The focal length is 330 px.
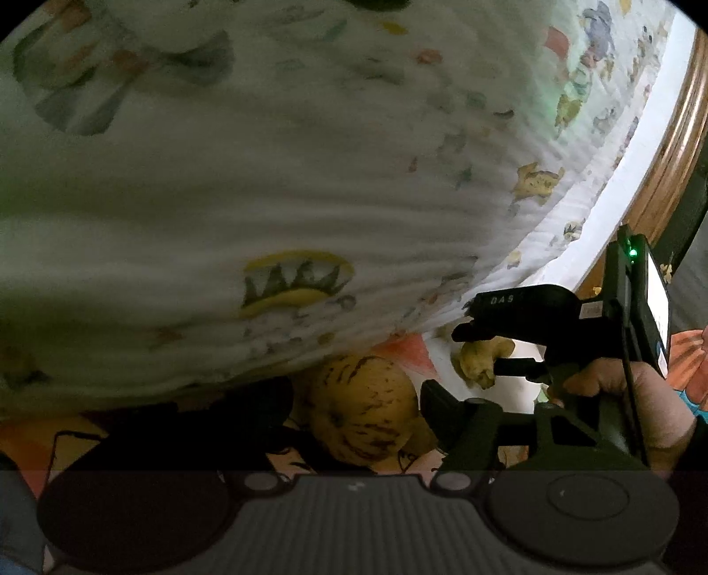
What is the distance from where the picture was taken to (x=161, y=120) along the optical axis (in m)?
0.039

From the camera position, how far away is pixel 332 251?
89mm

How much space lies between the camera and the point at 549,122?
10.9cm

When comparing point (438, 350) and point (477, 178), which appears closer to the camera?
point (477, 178)

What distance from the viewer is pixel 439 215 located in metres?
0.112

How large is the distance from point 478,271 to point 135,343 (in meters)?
0.178

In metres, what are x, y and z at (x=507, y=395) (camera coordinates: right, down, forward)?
(0.149, 0.088, 0.294)

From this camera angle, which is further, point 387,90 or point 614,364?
point 614,364

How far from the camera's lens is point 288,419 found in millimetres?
154

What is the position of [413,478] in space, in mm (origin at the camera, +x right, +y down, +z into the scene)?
(11, 35, 59)

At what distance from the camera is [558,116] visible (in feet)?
0.359

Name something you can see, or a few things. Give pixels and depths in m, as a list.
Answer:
- streaked melon (367,407): 0.132 m

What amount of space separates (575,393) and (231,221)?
0.721 ft

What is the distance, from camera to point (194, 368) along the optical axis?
3.37 inches

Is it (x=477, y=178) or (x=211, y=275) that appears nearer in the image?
(x=211, y=275)

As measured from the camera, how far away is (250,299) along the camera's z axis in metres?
0.080

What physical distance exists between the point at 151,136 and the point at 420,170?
7.0 centimetres

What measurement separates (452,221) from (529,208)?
0.259ft
